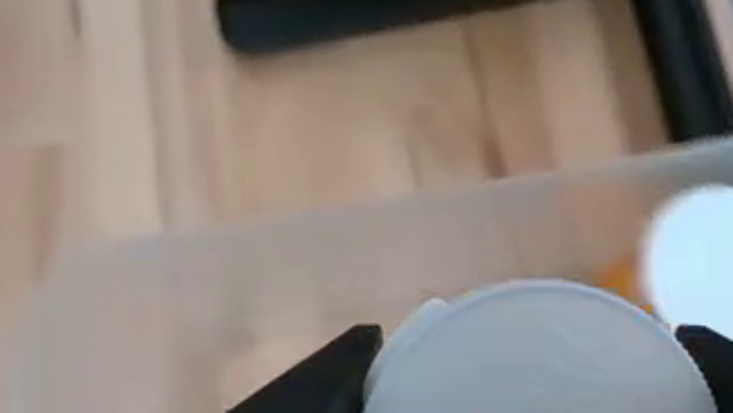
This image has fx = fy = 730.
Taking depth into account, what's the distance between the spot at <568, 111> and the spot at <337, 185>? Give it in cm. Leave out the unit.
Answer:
8.8
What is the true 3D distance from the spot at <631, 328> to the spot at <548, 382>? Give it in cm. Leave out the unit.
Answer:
1.4
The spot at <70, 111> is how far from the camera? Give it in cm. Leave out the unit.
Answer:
26.6
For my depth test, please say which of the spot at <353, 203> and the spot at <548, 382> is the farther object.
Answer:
spot at <353, 203>
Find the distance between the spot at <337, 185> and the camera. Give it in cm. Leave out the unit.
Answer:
25.5
